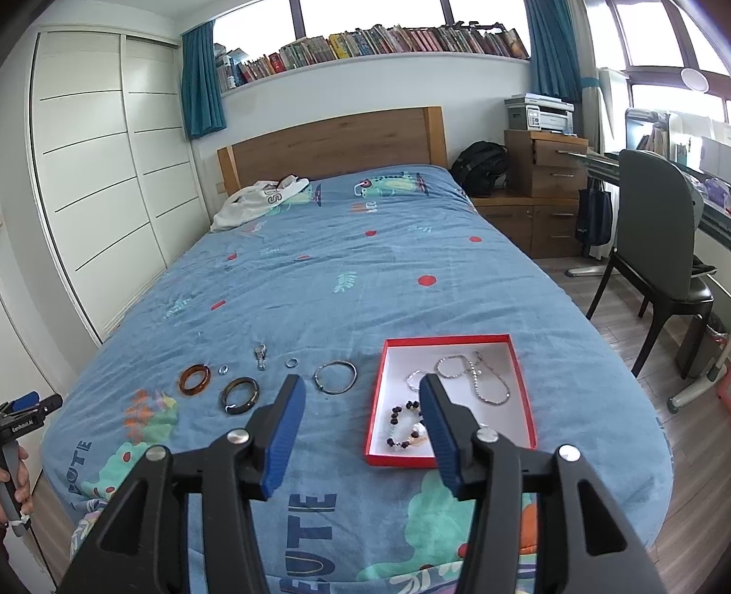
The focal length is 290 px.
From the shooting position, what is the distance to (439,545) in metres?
0.217

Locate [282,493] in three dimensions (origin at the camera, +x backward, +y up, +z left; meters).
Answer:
(-0.295, -0.248, 0.105)

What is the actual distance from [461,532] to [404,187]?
1.449 meters

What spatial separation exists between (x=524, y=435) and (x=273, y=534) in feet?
1.101

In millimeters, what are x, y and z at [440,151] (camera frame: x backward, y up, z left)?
(-1687, 956, -494)

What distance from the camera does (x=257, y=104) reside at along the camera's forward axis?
159.3 centimetres

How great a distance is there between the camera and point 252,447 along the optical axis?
72mm

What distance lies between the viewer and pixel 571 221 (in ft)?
5.003

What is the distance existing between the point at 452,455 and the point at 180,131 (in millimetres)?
2418

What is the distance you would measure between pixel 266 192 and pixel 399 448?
1.558m

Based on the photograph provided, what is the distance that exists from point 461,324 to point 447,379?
0.440 feet

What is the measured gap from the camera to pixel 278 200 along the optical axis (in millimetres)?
1497

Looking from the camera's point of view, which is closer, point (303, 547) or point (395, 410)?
point (303, 547)

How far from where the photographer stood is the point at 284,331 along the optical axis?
0.580 m

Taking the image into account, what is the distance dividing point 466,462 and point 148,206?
1.913 m

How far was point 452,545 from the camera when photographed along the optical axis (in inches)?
8.40

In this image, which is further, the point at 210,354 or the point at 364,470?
the point at 210,354

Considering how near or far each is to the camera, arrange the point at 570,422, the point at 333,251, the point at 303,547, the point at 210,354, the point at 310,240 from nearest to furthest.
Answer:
the point at 303,547
the point at 570,422
the point at 210,354
the point at 333,251
the point at 310,240

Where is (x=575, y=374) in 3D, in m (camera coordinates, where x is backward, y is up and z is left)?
(-0.358, -0.119, -0.333)

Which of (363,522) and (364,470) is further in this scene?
(364,470)

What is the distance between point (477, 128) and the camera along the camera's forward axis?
5.348 ft

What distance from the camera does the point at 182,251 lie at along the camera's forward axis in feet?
5.471

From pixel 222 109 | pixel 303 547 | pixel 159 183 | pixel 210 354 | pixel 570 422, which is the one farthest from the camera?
pixel 222 109
